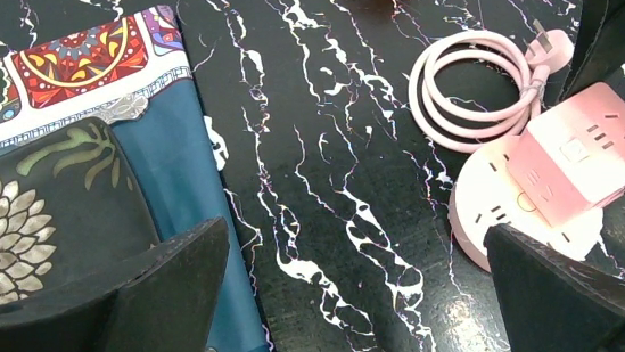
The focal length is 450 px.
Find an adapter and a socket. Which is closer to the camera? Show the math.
Adapter: pixel (577, 155), depth ≈ 24.9 cm
Socket: pixel (486, 198), depth ≈ 30.5 cm
Comparison: 24.9 < 30.5
Closer: adapter
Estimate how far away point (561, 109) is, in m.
0.260
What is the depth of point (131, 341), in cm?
8.5
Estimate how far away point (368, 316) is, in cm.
30.6
